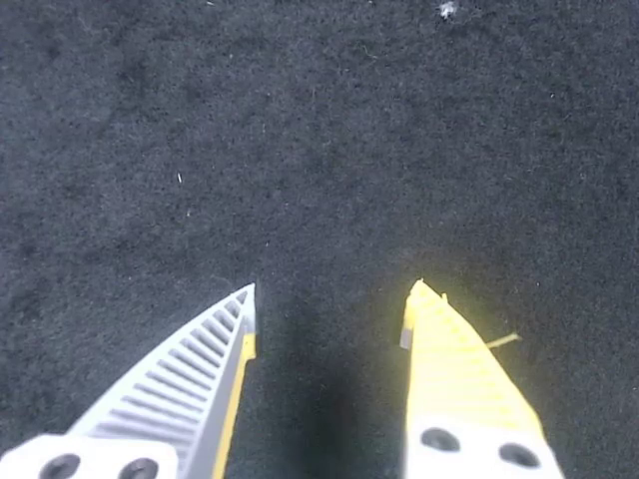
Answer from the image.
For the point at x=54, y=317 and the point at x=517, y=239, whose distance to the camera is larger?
The point at x=517, y=239 is the more distant one.
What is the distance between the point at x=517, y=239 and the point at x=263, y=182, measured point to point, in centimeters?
Looks like 10.1cm.
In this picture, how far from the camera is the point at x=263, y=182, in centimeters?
It's about 16.2cm away.
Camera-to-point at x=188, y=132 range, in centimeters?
The camera is 15.9cm from the point at x=188, y=132.
